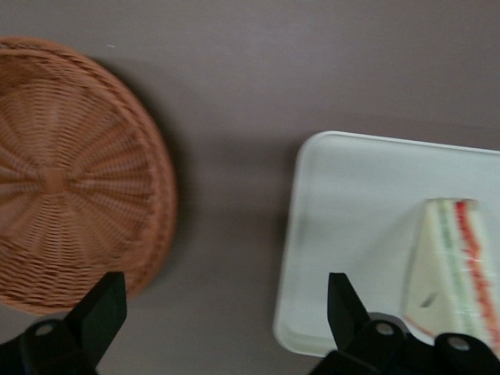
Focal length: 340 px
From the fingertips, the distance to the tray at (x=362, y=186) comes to 24.1 cm.
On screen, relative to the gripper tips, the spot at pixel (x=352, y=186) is higher.
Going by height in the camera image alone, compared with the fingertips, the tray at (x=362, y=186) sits higher.
